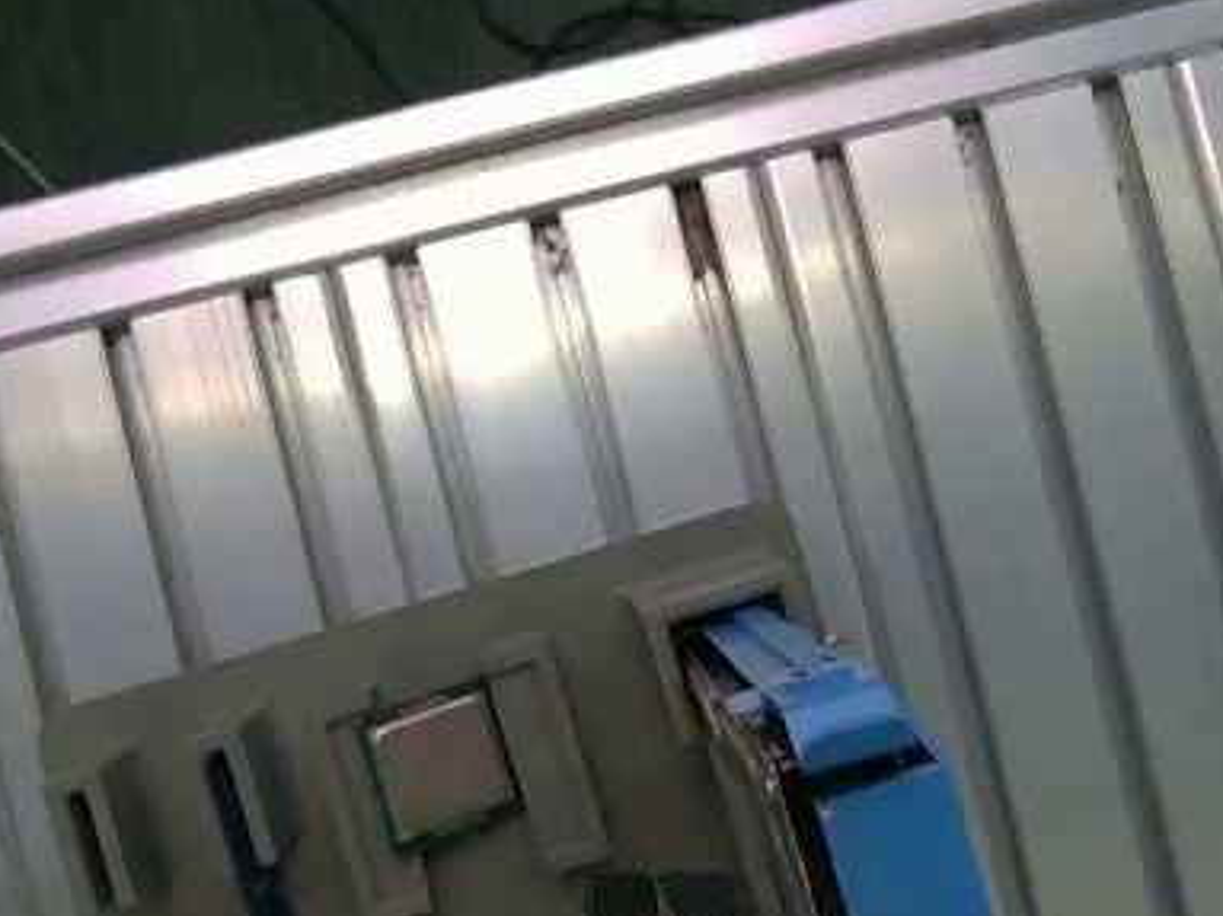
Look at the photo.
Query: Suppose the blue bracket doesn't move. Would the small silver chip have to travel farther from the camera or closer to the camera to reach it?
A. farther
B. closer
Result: B
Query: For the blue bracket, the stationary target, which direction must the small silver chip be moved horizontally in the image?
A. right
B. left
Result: A
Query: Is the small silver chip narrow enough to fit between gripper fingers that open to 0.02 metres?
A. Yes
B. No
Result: B
